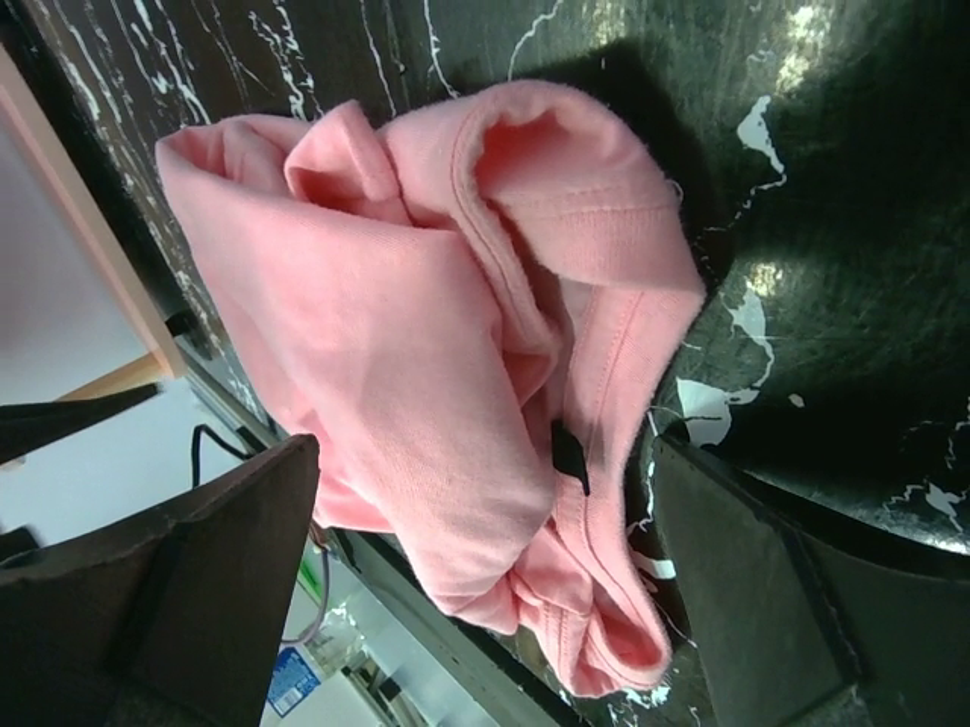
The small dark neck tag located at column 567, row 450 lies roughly 2.5 cm from the fingertips.
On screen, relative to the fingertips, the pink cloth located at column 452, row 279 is higher.
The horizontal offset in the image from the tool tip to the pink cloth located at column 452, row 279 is 0.6 cm left.
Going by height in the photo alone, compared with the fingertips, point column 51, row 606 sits lower.
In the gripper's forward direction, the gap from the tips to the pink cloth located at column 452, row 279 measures 1.4 cm.
